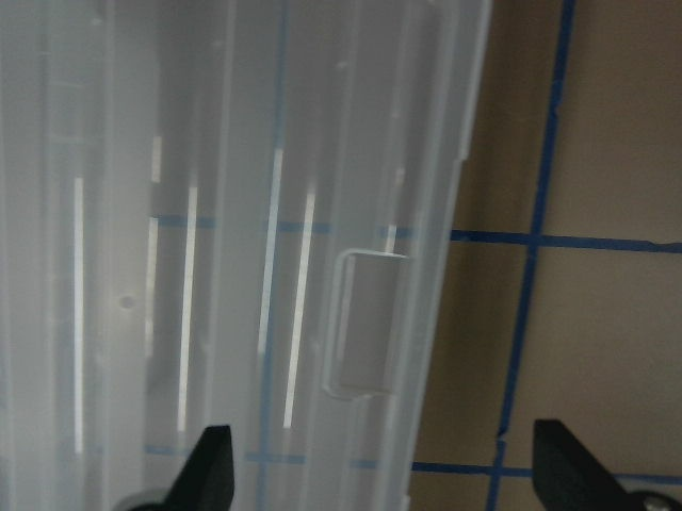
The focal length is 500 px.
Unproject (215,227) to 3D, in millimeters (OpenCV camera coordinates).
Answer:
(-113, -25, 441)

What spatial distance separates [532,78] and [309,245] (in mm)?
233

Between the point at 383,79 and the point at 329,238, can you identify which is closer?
the point at 383,79

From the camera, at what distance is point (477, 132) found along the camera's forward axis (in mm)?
419

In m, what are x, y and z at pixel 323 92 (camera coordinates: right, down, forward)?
(-0.016, -0.136, 0.412)

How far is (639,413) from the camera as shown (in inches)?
18.99

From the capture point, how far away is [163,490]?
50.7 cm

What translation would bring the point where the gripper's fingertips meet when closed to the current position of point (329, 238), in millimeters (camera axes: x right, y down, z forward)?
(-24, -72, 283)

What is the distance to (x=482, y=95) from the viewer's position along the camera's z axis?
1.349 feet

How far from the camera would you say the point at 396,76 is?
408 millimetres

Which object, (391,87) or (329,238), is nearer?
(391,87)

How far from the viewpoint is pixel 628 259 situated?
44.4cm

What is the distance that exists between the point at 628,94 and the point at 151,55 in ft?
1.290

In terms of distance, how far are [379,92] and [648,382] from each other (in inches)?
14.70

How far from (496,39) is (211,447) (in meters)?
0.385

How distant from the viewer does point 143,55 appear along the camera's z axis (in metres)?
0.403

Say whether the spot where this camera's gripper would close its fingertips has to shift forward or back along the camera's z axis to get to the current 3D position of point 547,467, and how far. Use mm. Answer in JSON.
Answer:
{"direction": "back", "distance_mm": 25}

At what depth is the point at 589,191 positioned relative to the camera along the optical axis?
0.429 metres

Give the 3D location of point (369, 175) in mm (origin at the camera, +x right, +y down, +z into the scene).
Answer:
(22, -70, 429)

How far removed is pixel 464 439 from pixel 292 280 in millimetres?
234

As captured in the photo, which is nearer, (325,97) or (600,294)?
(325,97)

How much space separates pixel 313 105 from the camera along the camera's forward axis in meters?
0.415

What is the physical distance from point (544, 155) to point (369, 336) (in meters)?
0.223

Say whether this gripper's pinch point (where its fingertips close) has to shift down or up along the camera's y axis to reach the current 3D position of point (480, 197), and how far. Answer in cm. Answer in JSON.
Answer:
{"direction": "up", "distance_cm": 10.8}

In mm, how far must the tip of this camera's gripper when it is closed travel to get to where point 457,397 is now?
345
